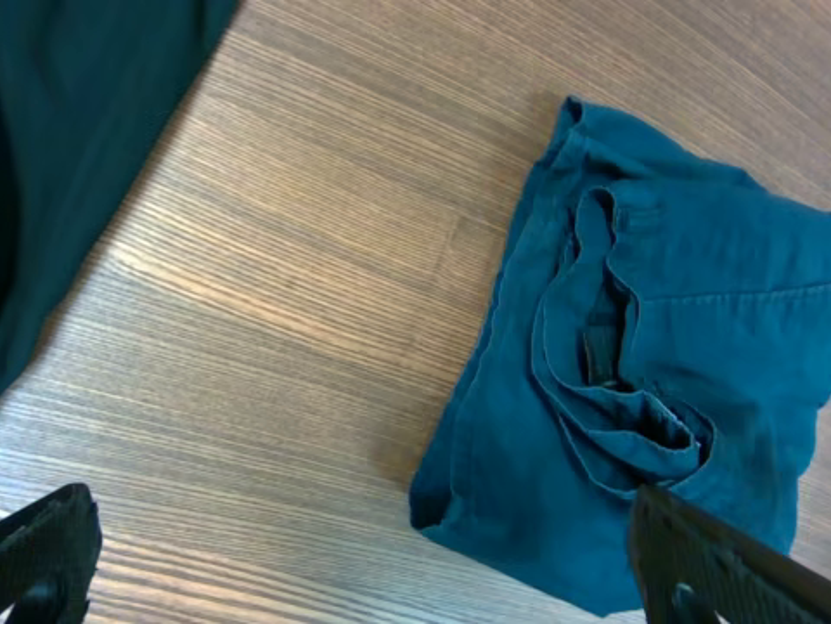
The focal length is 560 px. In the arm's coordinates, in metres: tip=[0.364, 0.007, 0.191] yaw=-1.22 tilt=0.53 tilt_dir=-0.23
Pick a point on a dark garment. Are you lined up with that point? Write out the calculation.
Dark garment: at (650, 378)
Going straight down, the gripper lands at: (244, 369)
Offset right in the image ≈ 0.236 m
Offset up in the image ≈ -0.009 m
Image right, in the arm's axes = (cos(yaw), sin(yaw)) = (cos(-1.22), sin(-1.22)) = (0.344, -0.939)
Image up, in the arm's axes = (-sin(yaw), cos(yaw)) = (0.939, 0.344)
Move = offset right × image right + offset up × image up = 0.236 × (0.344, -0.939) + (-0.009) × (0.939, 0.344) = (0.073, -0.225) m
Goal = tip + move = (0.364, 0.007) + (0.073, -0.225) = (0.437, -0.218) m
Distance to move = √(0.073² + (-0.225)²) = 0.237 m
Lined up (within 0.02 m)? 0.237 ≥ 0.02, so no
